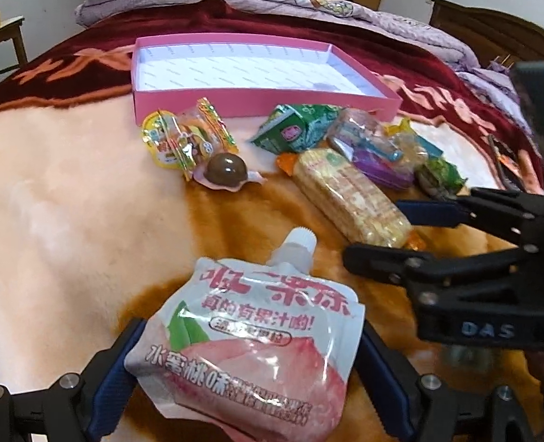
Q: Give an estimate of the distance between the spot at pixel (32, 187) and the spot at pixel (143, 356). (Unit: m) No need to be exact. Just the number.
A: 0.17
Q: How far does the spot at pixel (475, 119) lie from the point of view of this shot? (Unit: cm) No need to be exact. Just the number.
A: 49
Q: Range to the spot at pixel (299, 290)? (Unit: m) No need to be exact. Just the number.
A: 0.10
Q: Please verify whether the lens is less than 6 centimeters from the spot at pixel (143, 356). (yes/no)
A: No
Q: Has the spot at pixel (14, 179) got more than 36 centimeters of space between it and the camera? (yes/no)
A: No
